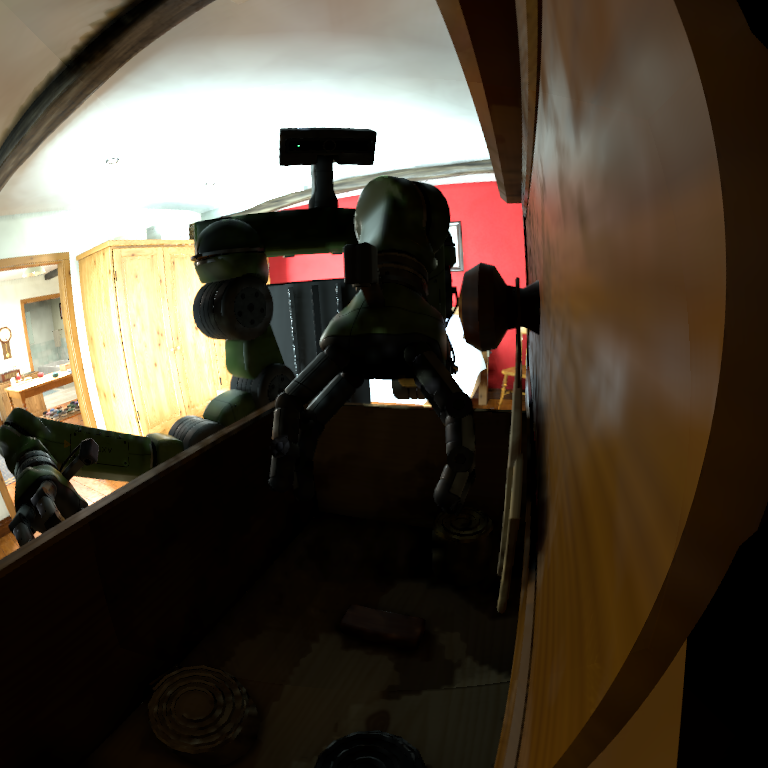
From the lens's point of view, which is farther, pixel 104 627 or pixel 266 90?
pixel 266 90

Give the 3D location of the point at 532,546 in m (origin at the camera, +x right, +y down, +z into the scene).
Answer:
(0.051, 0.056, 0.120)

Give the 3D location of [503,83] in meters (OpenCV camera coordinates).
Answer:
(0.046, -0.117, 0.115)

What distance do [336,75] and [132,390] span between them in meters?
2.637

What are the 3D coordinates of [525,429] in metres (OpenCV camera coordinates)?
(0.142, 0.046, 0.373)

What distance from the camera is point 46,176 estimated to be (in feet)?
5.041

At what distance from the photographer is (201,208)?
3760mm

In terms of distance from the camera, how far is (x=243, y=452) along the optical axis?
351 millimetres

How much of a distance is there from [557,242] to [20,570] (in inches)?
11.66

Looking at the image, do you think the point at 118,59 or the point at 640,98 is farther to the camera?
the point at 118,59

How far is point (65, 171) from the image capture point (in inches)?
62.96

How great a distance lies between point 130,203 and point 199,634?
12.728 ft

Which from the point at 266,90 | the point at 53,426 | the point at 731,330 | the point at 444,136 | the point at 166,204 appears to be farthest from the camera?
the point at 166,204

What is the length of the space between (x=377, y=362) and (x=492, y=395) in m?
4.412

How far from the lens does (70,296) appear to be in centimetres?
252.2

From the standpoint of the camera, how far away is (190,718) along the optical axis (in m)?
0.171

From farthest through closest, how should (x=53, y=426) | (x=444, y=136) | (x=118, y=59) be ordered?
(x=444, y=136) > (x=118, y=59) > (x=53, y=426)

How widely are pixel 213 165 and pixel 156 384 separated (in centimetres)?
183.0

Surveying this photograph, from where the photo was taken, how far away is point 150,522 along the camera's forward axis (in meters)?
0.242

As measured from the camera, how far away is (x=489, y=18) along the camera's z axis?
2.90 inches

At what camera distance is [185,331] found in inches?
125.96

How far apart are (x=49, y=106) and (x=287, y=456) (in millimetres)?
1596

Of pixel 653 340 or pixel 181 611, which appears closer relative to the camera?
pixel 653 340
